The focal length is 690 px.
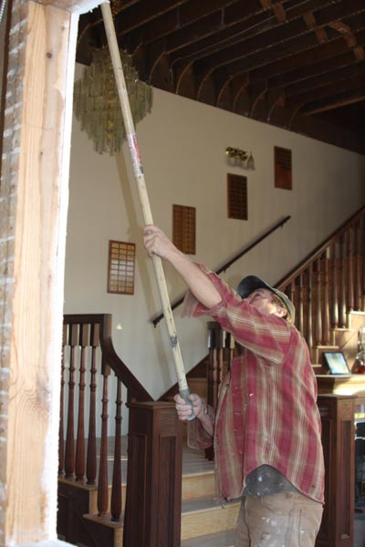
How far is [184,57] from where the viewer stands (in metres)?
7.74

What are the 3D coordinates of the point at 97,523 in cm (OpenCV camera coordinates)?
(-50, 145, 402)

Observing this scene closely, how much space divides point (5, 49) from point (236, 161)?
22.4 ft

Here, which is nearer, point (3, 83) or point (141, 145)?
point (3, 83)

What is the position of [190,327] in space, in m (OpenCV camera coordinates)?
(0.09, 0.61, 7.72)

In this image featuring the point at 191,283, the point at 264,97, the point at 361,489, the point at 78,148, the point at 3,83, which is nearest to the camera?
the point at 3,83

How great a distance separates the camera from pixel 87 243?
6953 mm

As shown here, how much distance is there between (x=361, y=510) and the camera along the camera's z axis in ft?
17.7

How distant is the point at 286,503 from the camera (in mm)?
2092

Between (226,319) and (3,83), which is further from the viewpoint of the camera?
(226,319)

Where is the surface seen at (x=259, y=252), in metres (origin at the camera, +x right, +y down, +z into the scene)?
(0.95, -0.26, 8.48)

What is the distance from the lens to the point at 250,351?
2.21 meters

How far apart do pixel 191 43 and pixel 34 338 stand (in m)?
6.43

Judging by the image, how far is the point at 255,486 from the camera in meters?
2.11

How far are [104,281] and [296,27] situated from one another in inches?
130

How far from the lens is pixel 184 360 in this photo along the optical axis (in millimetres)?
7621

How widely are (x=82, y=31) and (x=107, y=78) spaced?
125 cm

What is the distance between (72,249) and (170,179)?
59.9 inches

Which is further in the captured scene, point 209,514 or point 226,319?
point 209,514

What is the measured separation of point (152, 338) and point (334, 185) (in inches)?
151

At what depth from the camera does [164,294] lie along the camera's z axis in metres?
2.01

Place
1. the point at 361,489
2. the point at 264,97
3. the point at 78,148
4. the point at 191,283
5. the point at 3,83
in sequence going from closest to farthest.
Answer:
the point at 3,83
the point at 191,283
the point at 361,489
the point at 78,148
the point at 264,97

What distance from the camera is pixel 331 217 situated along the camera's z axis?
9.50 m
